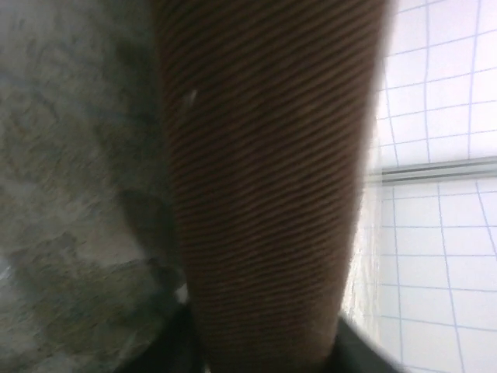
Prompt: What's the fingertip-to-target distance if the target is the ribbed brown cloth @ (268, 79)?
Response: The ribbed brown cloth @ (268, 79) is 69 millimeters away.

